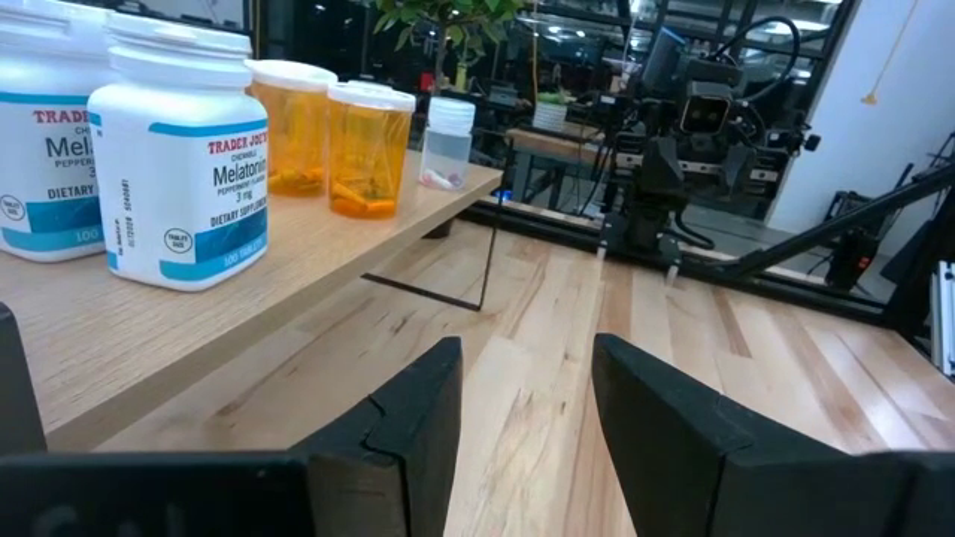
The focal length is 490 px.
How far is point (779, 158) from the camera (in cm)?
51.1
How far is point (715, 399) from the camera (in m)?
0.073
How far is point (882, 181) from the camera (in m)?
3.570
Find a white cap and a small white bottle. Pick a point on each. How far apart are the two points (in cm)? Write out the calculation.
White cap: at (449, 111), depth ≈ 35.1 cm
Small white bottle: at (445, 154), depth ≈ 36.4 cm
Difference in the image plane ≈ 2.8 cm
Depth difference = 36.4 - 35.1 = 1.3 cm
Total distance = sqrt(difference in the image plane^2 + depth difference^2) = sqrt(2.8^2 + 1.3^2) = 3.1 cm
